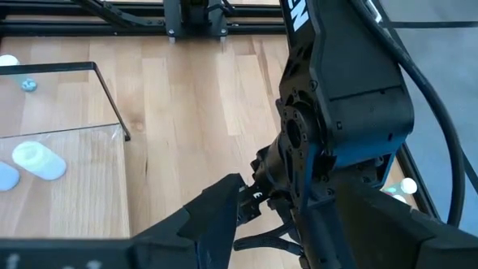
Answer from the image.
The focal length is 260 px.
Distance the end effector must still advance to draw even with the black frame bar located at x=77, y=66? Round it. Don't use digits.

twenty centimetres

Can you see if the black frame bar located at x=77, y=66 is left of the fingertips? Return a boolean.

true

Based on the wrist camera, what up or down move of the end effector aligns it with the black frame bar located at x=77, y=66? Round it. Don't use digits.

four centimetres up

